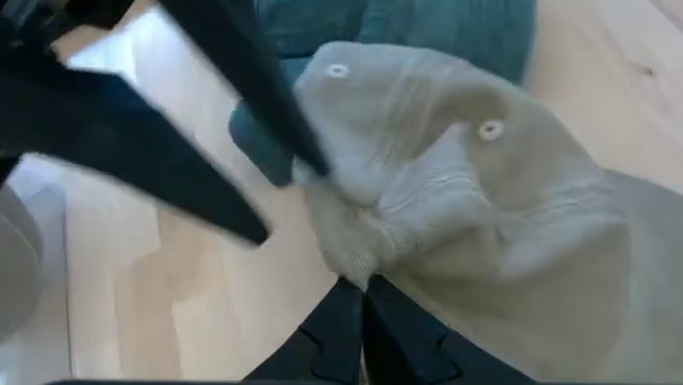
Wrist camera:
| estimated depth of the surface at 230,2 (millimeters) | 97 |
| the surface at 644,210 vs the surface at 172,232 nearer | surface at 644,210 |
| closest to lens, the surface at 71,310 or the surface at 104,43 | surface at 71,310 |
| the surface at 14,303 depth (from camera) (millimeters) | 302 |
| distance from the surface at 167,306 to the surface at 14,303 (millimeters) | 114 |
